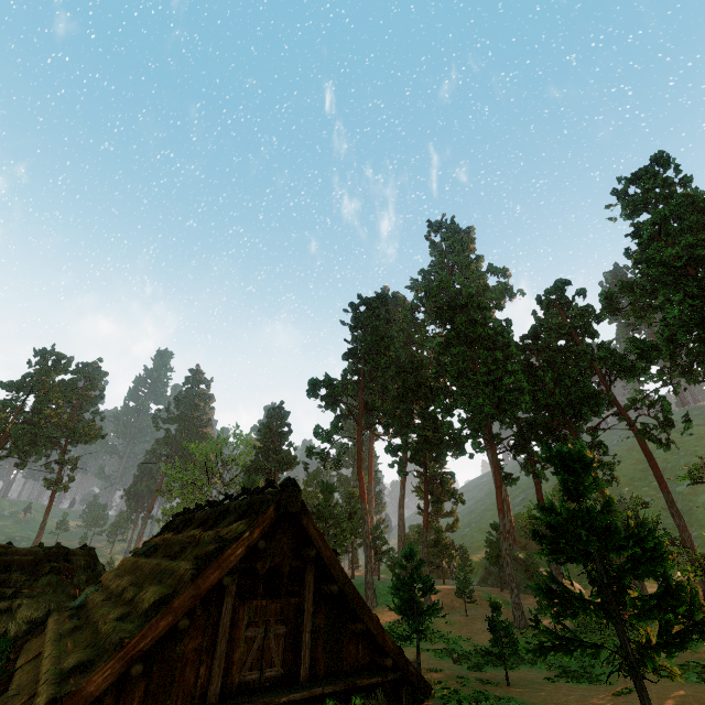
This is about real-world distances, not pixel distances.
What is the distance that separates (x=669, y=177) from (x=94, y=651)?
60.6m

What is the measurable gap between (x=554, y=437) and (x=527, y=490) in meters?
48.9

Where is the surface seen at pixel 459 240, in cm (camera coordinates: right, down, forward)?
(2055, -2139, 6744)

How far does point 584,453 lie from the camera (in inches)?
473

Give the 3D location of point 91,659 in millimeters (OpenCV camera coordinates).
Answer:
(-4882, 5749, 6605)

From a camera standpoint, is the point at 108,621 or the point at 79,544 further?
the point at 79,544

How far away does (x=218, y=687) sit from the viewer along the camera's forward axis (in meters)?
7.19

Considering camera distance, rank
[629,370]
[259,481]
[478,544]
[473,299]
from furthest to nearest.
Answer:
1. [478,544]
2. [259,481]
3. [473,299]
4. [629,370]

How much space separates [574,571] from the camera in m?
41.2

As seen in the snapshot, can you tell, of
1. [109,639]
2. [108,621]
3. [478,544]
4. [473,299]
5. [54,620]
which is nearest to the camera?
[109,639]

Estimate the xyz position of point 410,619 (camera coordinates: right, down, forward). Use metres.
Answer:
(3.24, 14.97, 19.75)

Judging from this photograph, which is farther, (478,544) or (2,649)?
(478,544)

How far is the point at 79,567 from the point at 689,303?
45.0 metres

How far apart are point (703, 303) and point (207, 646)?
126ft

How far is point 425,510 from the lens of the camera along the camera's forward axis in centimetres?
3522

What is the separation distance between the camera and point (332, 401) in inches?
1709

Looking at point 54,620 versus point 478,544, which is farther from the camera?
point 478,544

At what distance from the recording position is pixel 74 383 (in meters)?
65.6

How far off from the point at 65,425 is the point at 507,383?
224 ft

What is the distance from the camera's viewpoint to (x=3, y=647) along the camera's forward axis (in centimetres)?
1224

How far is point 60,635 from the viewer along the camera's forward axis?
9945 mm

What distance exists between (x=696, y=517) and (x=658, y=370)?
58.2ft

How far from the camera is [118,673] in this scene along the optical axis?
6156mm
